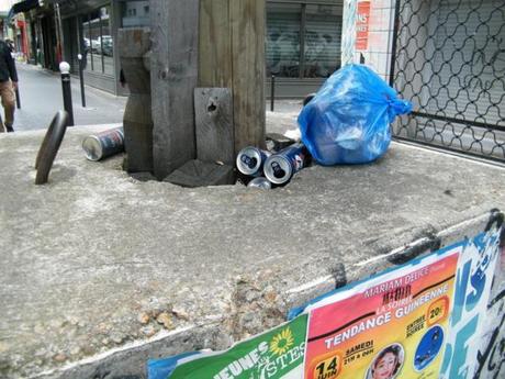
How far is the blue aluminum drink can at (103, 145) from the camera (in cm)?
299.9
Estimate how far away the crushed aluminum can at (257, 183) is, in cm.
261.9
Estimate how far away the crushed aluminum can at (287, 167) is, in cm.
264.6
